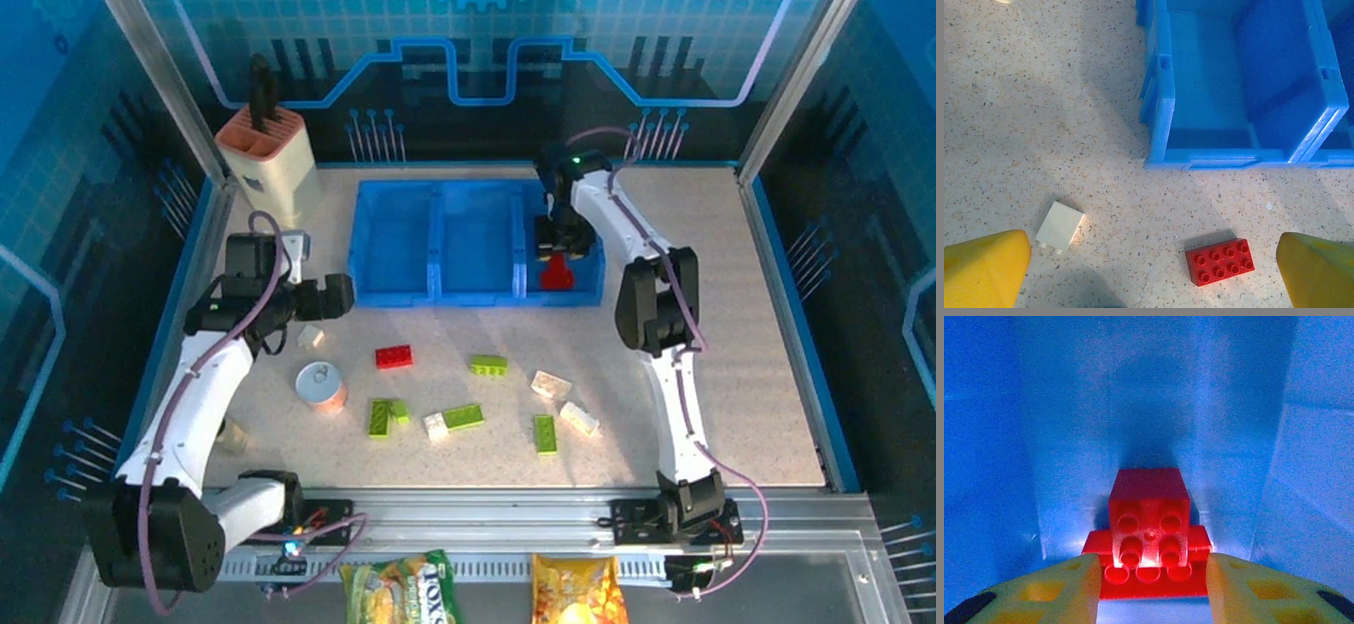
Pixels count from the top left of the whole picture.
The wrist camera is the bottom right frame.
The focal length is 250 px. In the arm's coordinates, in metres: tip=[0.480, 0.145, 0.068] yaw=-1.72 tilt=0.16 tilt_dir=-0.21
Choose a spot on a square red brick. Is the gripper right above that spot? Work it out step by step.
Square red brick: at (1149, 521)
Where the gripper would land: (1153, 548)
Gap right in the image ≈ -0.001 m
Gap up in the image ≈ 0.012 m
Image right, in the arm's axes = (cos(yaw), sin(yaw)) = (cos(-1.72), sin(-1.72)) = (-0.149, -0.989)
Image up, in the arm's axes = (-sin(yaw), cos(yaw)) = (0.989, -0.149)
Move = gap right × image right + gap up × image up = -0.001 × (-0.149, -0.989) + 0.012 × (0.989, -0.149) = (0.012, -0.001) m
New position = tip + move = (0.480, 0.145) + (0.012, -0.001) = (0.492, 0.144) m
Length of the move = √(0.012² + (-0.001)²) = 0.012 m
Lined up (within 0.02 m)? 0.012 < 0.02, so yes
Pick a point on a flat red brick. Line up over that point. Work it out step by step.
Flat red brick: at (1155, 582)
Where the gripper would land: (1153, 548)
Gap right in the image ≈ 0.002 m
Gap up in the image ≈ -0.031 m
Image right, in the arm's axes = (cos(yaw), sin(yaw)) = (cos(-1.72), sin(-1.72)) = (-0.149, -0.989)
Image up, in the arm's axes = (-sin(yaw), cos(yaw)) = (0.989, -0.149)
Move = gap right × image right + gap up × image up = 0.002 × (-0.149, -0.989) + (-0.031) × (0.989, -0.149) = (-0.031, 0.003) m
New position = tip + move = (0.480, 0.145) + (-0.031, 0.003) = (0.449, 0.148) m
Length of the move = √((-0.031)² + 0.003²) = 0.031 m
Lined up before the move (within 0.02 m)? 0.031 ≥ 0.02, so no
